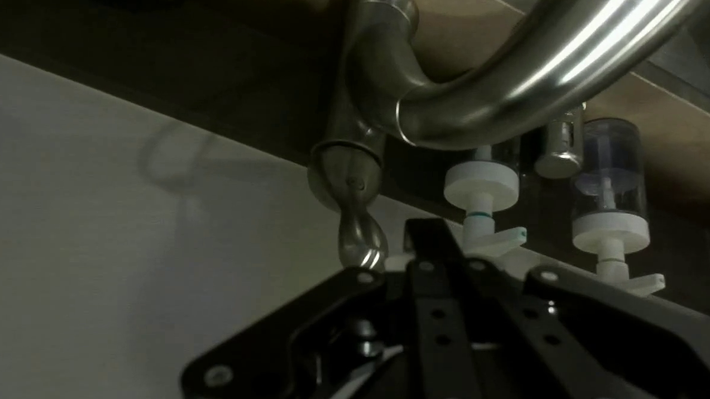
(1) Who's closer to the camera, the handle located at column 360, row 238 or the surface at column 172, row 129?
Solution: handle located at column 360, row 238
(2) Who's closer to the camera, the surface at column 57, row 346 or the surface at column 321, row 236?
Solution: surface at column 57, row 346
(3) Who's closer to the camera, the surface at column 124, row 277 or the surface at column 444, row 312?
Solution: surface at column 444, row 312
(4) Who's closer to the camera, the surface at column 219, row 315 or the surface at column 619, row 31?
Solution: surface at column 619, row 31
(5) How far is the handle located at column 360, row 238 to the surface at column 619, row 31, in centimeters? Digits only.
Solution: 13.6
